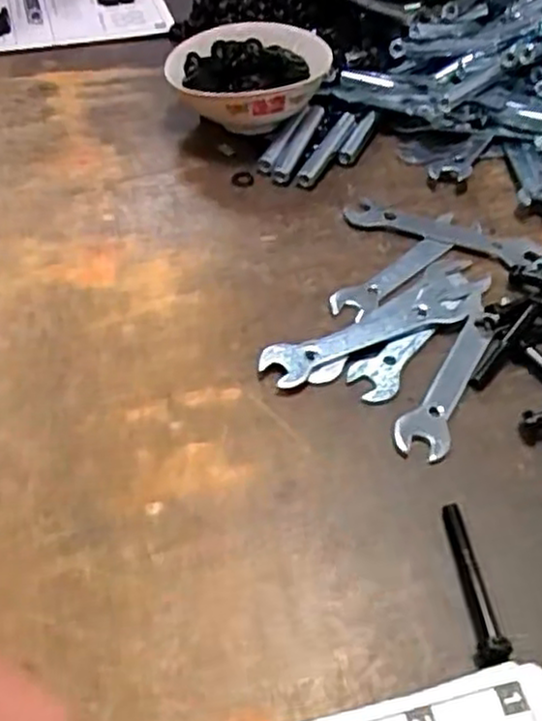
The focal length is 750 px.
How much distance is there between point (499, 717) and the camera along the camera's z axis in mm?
346

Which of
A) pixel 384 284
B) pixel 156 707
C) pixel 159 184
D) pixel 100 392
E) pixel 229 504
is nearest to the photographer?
pixel 156 707

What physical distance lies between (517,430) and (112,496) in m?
0.25

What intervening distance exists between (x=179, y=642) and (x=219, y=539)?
0.06 meters

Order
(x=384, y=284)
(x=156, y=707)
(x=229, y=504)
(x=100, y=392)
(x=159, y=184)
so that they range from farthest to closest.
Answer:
(x=159, y=184)
(x=384, y=284)
(x=100, y=392)
(x=229, y=504)
(x=156, y=707)

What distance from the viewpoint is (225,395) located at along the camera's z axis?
1.562ft

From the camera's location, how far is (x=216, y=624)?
386 millimetres

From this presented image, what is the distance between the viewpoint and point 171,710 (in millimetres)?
360

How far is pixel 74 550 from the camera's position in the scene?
0.41 metres

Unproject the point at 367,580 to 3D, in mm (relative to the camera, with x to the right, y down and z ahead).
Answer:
(50, 114, 403)

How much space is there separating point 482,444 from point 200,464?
171 millimetres

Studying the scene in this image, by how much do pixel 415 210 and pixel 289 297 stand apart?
0.495 ft

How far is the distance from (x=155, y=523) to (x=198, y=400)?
8.6cm

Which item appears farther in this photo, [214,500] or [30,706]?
[214,500]

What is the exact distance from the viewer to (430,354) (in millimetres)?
502

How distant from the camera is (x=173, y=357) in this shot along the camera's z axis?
493 millimetres

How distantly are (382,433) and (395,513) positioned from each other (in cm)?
5.4

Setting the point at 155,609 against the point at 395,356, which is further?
the point at 395,356

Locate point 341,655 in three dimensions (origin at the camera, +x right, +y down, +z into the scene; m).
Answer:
(0.034, 0.143, 0.379)

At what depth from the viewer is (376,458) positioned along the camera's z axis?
1.472 ft

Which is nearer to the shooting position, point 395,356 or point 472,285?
point 395,356

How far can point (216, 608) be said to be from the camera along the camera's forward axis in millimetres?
392

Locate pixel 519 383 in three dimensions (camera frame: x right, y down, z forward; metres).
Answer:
(0.164, 0.015, 0.497)
